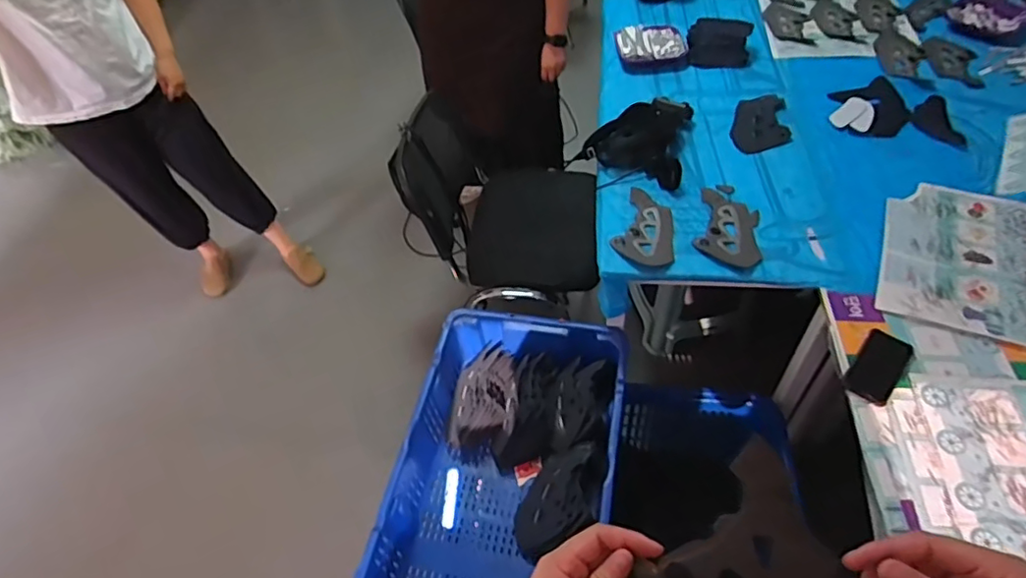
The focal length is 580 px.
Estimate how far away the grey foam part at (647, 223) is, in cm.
124.9
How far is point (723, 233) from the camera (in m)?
1.233
